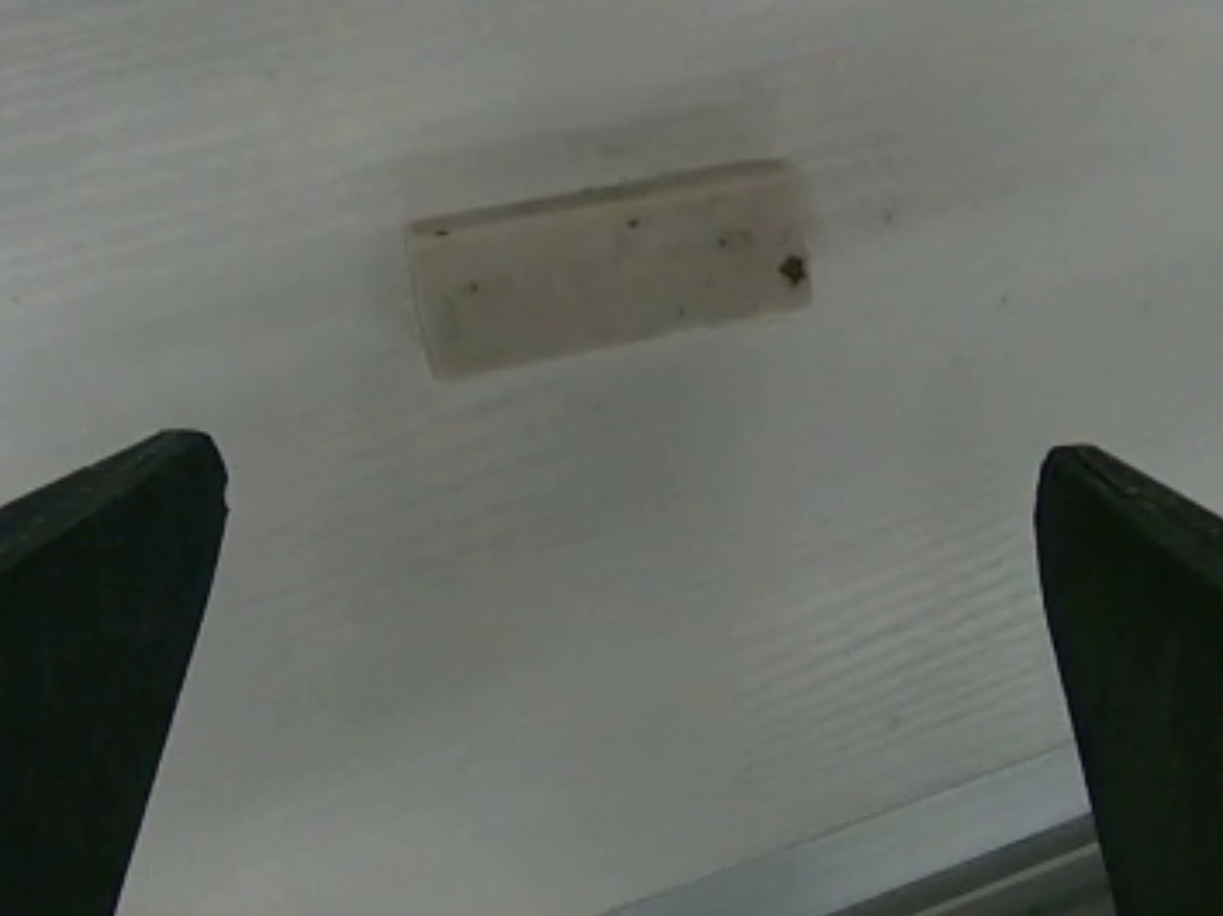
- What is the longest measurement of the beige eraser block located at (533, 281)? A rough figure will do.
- Roughly 53 millimeters at its longest.
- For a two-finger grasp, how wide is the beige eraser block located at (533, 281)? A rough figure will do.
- Probably around 21 millimeters.
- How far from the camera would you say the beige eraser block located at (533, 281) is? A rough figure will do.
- It's 180 millimeters away.
